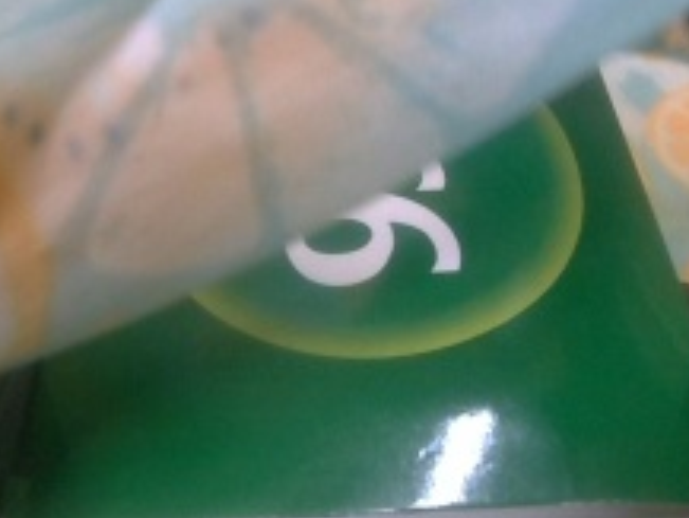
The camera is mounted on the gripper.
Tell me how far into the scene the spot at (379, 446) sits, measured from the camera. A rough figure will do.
Looks like 6 cm.

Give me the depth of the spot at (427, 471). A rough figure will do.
It's about 6 cm away.

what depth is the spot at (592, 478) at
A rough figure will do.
6 cm from the camera.

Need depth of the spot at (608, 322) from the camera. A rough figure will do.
Maybe 7 cm.

